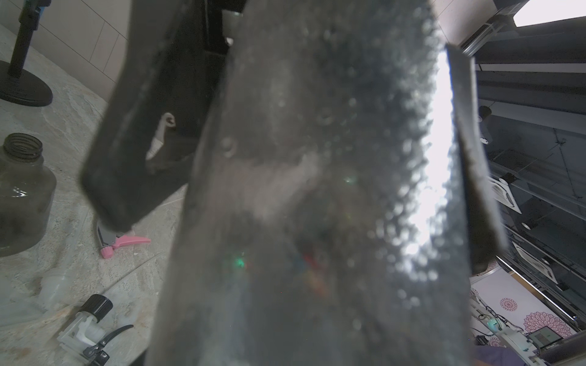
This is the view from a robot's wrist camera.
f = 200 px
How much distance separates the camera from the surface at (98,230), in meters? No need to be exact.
Approx. 0.36 meters.
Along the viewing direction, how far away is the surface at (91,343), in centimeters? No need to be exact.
Approx. 26 centimeters.
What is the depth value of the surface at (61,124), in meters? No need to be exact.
Approx. 0.45 meters.
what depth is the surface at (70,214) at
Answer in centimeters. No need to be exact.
Approx. 34 centimeters.
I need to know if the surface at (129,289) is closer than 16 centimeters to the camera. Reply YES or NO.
NO.
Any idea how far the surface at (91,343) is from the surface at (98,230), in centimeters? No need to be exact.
Approx. 17 centimeters.
